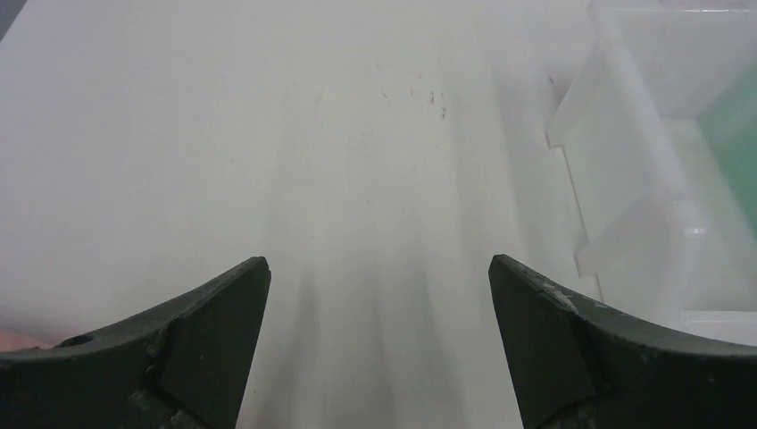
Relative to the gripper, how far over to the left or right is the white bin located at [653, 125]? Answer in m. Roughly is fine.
Right 0.12m.

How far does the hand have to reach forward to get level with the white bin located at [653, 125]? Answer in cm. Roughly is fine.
5cm.

